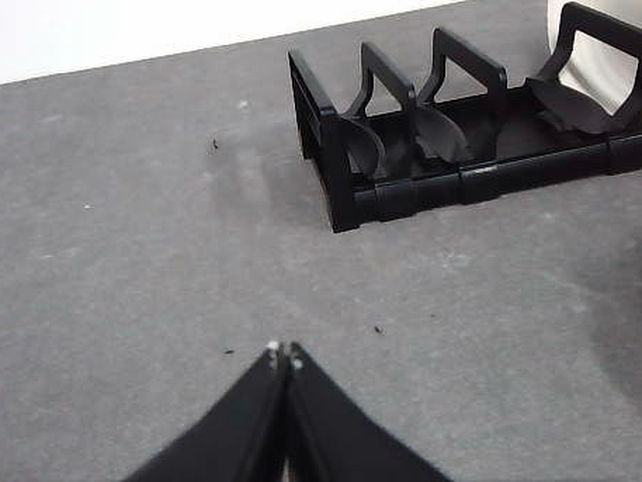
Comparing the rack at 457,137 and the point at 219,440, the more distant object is the rack at 457,137.
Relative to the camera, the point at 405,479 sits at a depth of 8.1cm.
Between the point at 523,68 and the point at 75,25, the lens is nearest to the point at 523,68.
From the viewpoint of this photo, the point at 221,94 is 61.8cm away.
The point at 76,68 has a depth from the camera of 73.6cm.
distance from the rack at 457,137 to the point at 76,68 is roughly 50.5cm
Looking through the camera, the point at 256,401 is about 10.2cm away.
